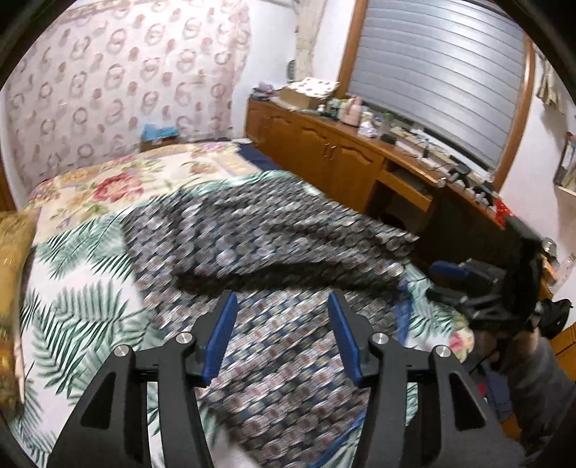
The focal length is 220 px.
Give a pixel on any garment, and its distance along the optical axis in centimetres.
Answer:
(288, 251), 26.0 centimeters
